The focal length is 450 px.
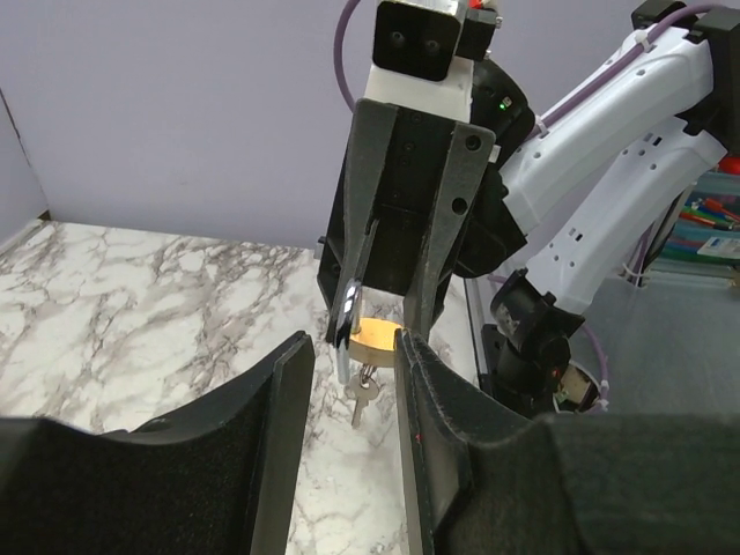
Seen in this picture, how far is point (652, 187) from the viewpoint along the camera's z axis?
39.4 cm

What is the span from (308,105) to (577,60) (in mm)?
380

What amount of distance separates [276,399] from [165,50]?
710 millimetres

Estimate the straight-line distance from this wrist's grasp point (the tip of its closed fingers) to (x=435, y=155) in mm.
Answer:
131

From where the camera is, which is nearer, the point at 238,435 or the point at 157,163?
the point at 238,435

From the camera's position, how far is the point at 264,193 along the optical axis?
761 mm

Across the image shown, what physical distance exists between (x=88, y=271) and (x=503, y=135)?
0.629m

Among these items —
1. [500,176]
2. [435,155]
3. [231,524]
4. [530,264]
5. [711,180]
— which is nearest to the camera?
[231,524]

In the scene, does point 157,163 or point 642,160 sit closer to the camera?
point 642,160

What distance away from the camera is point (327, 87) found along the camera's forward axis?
0.653 m

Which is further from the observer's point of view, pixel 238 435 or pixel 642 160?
pixel 642 160

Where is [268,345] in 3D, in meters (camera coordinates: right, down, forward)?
(-0.135, 0.079, 0.583)

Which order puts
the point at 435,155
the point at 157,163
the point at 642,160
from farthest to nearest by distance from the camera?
the point at 157,163, the point at 642,160, the point at 435,155

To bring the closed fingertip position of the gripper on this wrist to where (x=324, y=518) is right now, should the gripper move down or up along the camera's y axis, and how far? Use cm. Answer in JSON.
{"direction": "down", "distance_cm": 19.6}

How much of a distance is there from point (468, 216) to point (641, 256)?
64.8 centimetres

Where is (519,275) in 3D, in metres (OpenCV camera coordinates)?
(0.157, -0.009, 0.487)

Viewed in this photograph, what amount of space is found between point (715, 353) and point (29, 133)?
3.621 ft

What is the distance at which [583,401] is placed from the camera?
54.7 cm

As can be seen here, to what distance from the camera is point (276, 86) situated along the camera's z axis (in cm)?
65.7

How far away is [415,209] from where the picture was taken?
0.249 metres

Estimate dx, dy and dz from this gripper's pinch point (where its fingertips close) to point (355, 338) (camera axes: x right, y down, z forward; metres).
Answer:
(0.000, 0.003, 0.034)

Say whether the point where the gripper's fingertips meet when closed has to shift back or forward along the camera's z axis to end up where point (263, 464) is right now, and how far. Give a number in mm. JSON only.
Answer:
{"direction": "back", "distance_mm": 72}

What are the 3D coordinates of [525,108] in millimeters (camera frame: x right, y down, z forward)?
(104, -121, 311)

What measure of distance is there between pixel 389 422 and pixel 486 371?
0.149 metres

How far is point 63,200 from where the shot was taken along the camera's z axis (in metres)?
0.799

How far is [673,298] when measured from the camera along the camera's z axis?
736 millimetres

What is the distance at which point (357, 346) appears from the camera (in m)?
0.184
